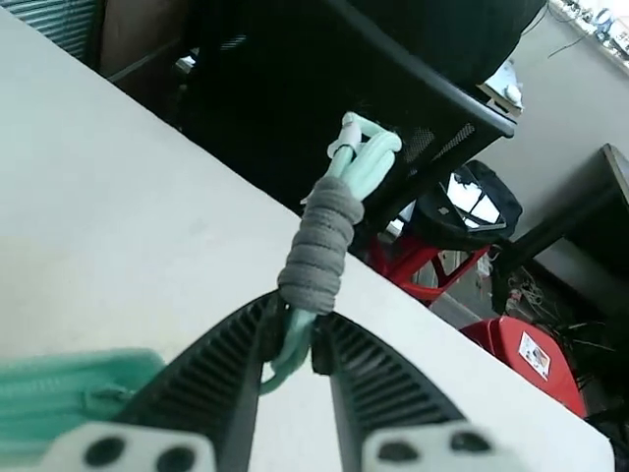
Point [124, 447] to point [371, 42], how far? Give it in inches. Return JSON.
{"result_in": 22.3}

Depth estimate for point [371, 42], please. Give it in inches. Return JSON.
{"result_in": 22.0}

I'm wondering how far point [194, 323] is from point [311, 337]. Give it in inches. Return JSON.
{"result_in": 11.6}

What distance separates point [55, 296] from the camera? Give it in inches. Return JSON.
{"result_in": 13.4}

